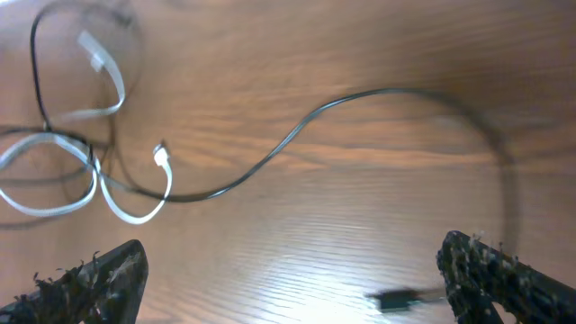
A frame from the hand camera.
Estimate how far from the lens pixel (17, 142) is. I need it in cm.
Somewhere near 51.3 cm.
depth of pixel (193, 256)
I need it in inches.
Maybe 13.4 in.
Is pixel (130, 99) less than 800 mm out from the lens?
Yep
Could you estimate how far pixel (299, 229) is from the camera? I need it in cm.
Its depth is about 29.8 cm.
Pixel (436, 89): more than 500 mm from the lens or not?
Nope
